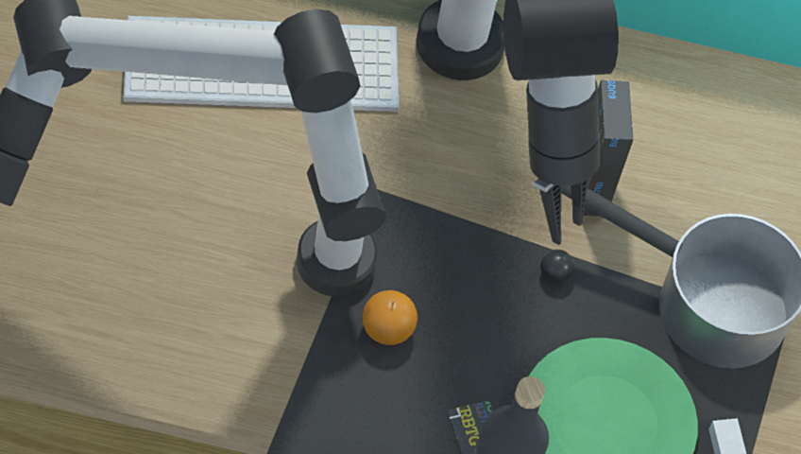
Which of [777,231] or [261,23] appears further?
[261,23]

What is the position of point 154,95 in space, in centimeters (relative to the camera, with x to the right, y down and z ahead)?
(-31.9, -17.1, 280.1)

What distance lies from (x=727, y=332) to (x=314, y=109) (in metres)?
0.627

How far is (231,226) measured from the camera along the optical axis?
272.8cm

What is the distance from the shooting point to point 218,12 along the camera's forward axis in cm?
289.6

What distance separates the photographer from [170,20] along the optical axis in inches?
112.76

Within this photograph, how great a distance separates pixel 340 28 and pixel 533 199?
56.5 centimetres

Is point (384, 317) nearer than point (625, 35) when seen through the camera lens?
Yes

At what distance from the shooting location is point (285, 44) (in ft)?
7.526

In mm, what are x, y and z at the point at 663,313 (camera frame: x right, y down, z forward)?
(330, 108, 2710)

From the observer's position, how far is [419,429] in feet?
8.558

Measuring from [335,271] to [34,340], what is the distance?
1.233 feet

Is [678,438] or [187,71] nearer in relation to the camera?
[187,71]

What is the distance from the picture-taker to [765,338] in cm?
263.3

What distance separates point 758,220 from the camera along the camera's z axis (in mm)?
2699

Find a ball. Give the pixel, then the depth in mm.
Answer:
[557, 266], 2699 mm

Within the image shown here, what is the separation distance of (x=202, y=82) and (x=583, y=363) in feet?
2.028

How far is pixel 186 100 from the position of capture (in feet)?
9.211
